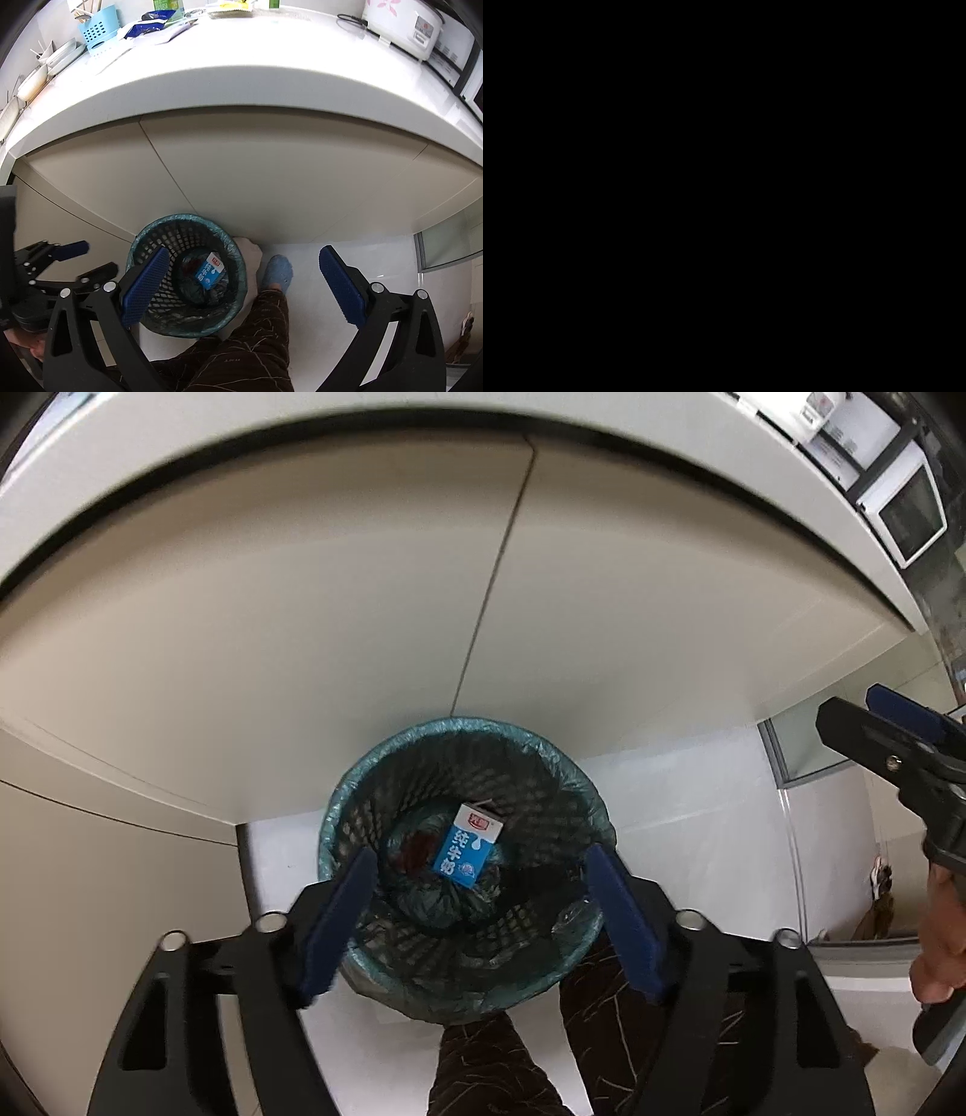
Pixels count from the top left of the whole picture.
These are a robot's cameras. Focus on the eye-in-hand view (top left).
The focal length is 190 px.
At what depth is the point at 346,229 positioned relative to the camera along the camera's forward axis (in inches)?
21.71

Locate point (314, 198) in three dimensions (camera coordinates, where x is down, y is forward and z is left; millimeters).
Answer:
(4, 339, -131)

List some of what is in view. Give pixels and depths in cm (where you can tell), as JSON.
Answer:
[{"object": "blue utensil holder", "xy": [98, 27]}, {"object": "bin", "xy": [145, 237], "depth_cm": 38.7}, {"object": "carton", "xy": [209, 271], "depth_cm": 52.6}, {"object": "white counter", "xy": [256, 60], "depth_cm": 10.7}, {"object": "rice cooker", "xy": [404, 24]}]

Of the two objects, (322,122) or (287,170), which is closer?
(322,122)

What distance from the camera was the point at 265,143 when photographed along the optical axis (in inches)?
8.27

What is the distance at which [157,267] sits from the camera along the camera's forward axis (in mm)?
89

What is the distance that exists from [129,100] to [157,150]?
101 mm

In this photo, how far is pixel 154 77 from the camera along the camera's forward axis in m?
0.109

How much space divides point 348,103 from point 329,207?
0.947 ft

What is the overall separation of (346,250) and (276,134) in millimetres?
885

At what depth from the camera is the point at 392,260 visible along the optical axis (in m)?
0.795

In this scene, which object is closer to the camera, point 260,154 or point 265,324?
point 260,154

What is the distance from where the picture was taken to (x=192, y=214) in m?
0.440

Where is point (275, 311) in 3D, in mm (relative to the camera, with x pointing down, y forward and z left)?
(405, 562, -103)

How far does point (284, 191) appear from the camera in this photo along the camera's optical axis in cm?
31.5

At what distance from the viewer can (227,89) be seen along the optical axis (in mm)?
125

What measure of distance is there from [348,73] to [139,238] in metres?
0.468

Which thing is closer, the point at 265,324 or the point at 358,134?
the point at 358,134
